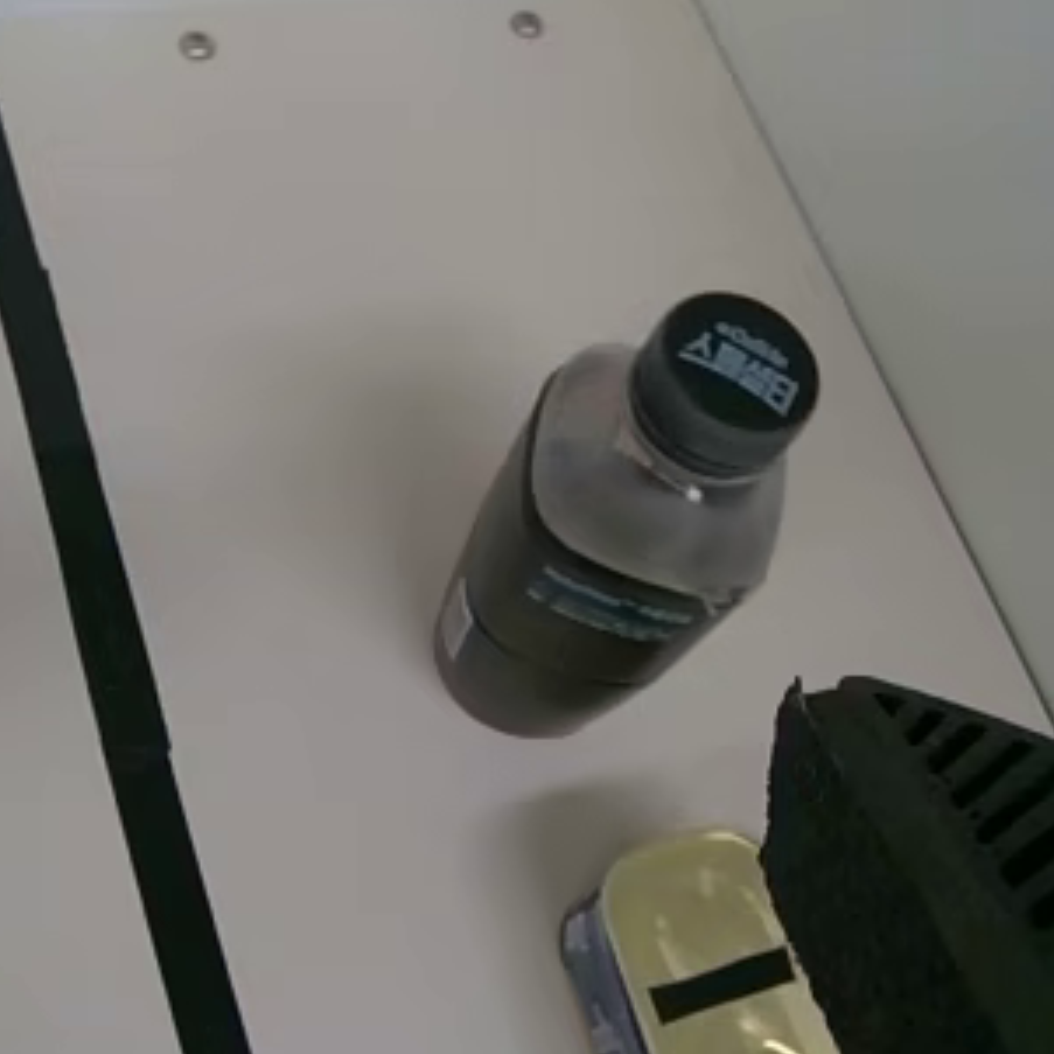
The 3D distance between the upright bottle seen at (607, 534) and the SPAM tin seen at (723, 1038) comes to 141 mm.
The width across the upright bottle works out to 70 mm.
The camera sees the upright bottle at a depth of 328 mm.
